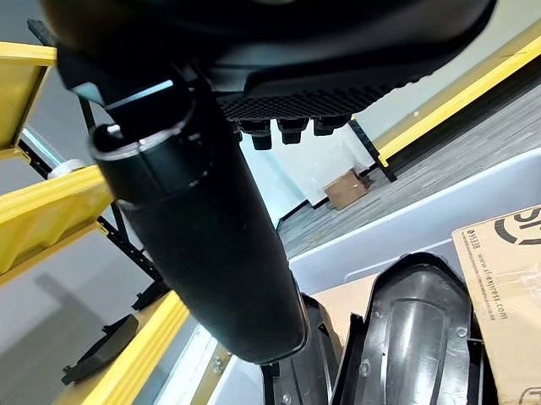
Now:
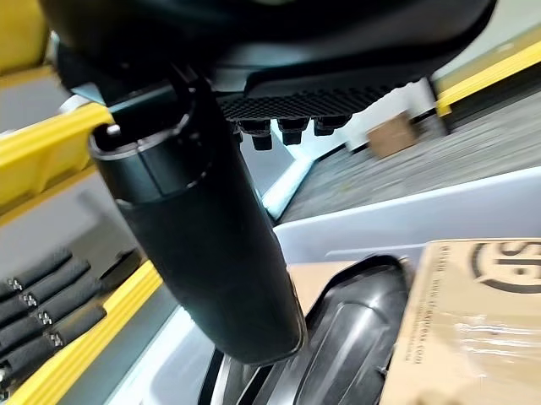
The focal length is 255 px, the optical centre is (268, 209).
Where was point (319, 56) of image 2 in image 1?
on the gripper
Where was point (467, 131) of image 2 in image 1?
[407, 176]
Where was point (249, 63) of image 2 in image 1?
on the gripper
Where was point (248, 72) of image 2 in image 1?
on the gripper
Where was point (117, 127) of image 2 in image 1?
on the gripper
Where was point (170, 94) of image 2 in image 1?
on the gripper
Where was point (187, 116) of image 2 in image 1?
on the gripper
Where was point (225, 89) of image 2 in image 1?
on the gripper
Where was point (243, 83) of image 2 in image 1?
on the gripper
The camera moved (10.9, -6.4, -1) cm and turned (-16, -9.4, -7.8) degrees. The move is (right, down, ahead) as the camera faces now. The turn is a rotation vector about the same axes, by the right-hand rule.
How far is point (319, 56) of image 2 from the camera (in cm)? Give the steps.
In image 1: it moves with the camera, so can't triangulate
Estimated depth ≈ 4.9 cm
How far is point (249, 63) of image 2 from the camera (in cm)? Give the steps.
In image 1: it moves with the camera, so can't triangulate
Estimated depth ≈ 5.0 cm
